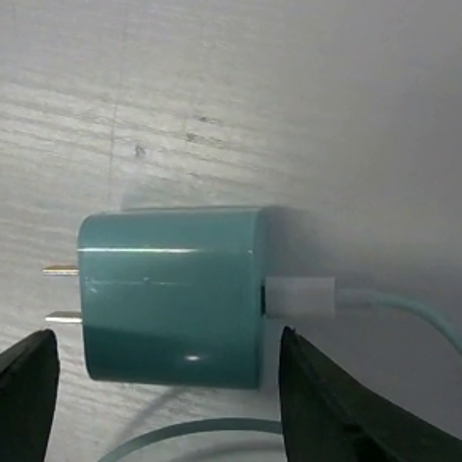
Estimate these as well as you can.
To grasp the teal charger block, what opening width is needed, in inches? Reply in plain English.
The teal charger block: about 1.6 inches.
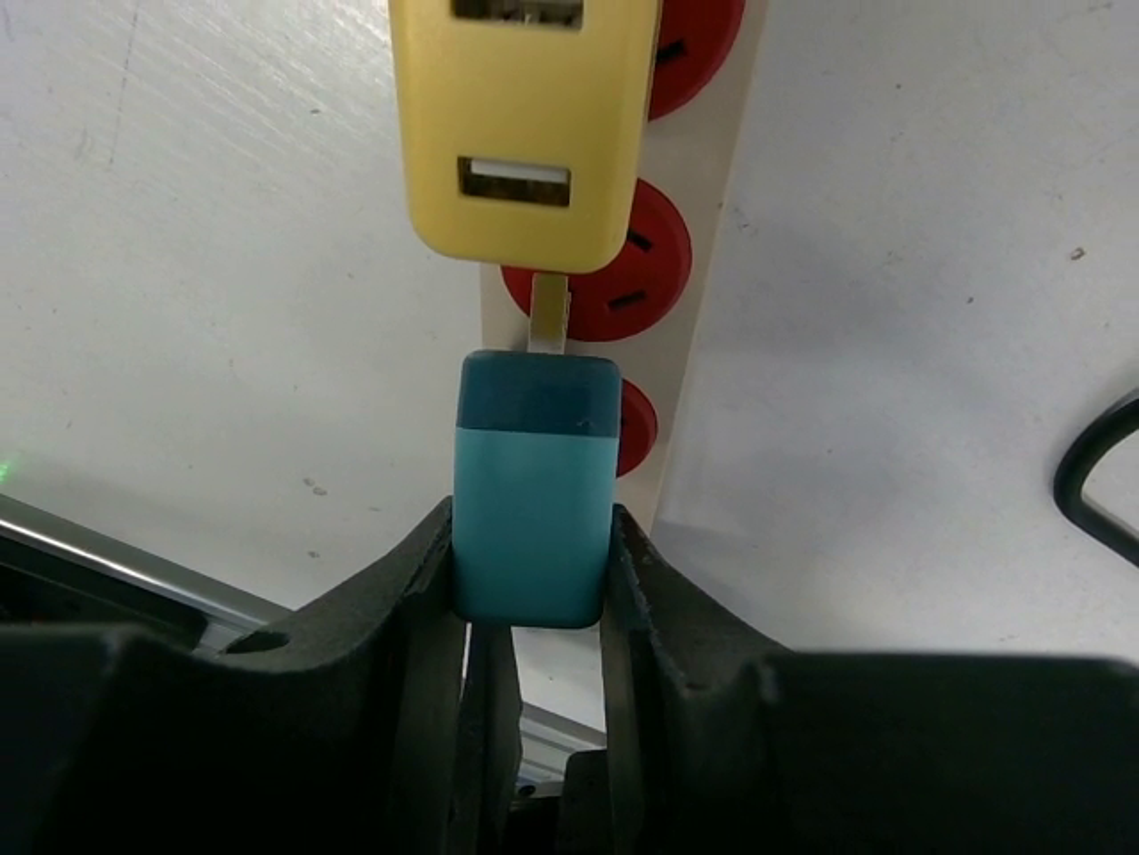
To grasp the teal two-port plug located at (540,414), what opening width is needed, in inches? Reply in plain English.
The teal two-port plug located at (540,414): about 1.0 inches.
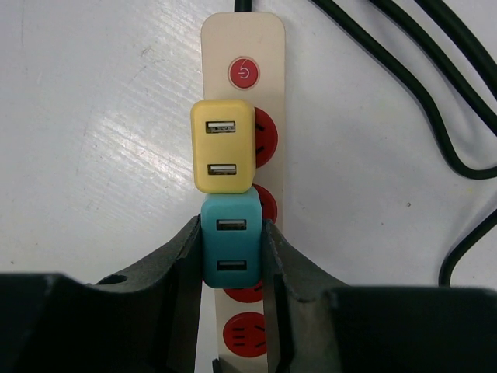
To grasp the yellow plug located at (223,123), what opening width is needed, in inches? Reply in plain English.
The yellow plug located at (223,123): about 1.0 inches.
